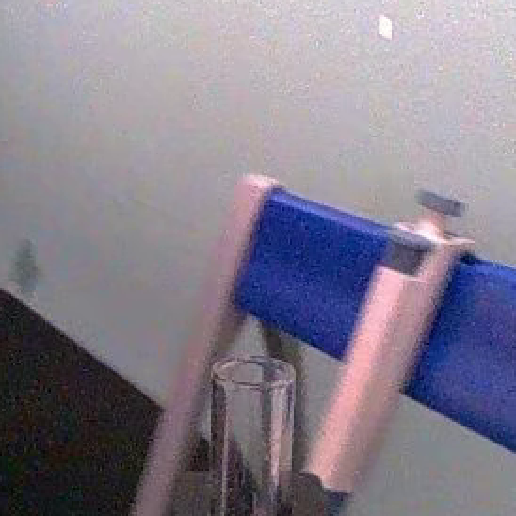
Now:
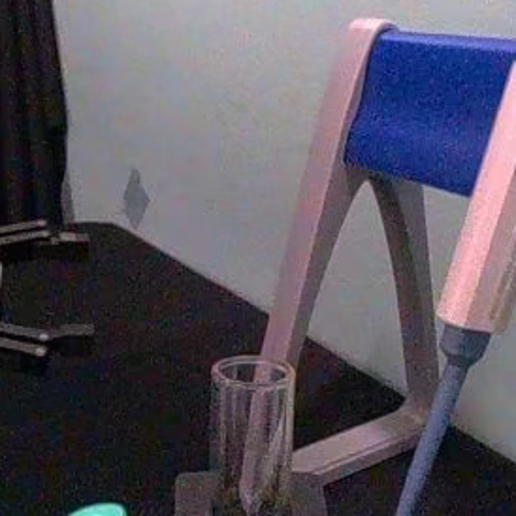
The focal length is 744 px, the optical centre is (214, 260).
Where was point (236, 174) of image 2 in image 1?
[128, 263]
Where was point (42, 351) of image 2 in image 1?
out of view
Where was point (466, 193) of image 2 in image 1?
[339, 357]
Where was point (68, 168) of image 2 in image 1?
out of view
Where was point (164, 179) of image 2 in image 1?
[56, 257]
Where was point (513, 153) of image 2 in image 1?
[376, 343]
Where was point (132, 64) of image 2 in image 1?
[30, 142]
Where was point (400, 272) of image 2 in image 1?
hidden
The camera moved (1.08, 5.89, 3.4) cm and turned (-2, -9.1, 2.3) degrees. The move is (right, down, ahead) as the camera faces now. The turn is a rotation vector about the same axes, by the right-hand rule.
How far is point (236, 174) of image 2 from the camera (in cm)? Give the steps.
Match in image 1: (128, 263)
Lens distortion: small
Without the rotation = (128, 263) rotated by (2, 9.1, -2.3) degrees = (246, 238)
Shift in y = 238 − 174 = 64 px
Pixels from centre = 238 − 260 = -22 px
Depth = (focal length × move down − pixels from centre × move ahead) / shift = (744 × 5.89 − (-22) × 3.4) / 64 = (4382.16 − (-74.8)) / 64 = 4456.96 / 64 = 69.6 cm
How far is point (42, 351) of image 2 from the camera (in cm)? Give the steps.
Match in image 1: out of view, so can't triangulate
Depth ≈ 38.5 cm
